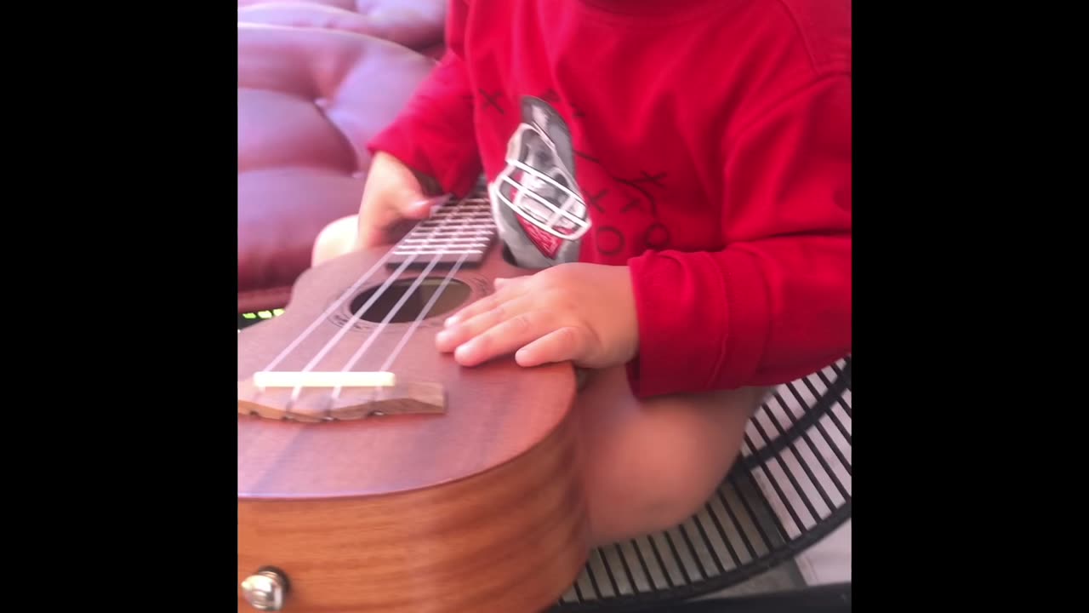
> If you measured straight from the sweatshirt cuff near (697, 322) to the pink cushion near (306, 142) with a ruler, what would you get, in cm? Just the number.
38.2
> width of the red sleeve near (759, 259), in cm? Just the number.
11.6
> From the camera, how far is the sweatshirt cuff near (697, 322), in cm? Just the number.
49.6
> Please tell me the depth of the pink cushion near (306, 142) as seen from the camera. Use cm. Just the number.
73.0
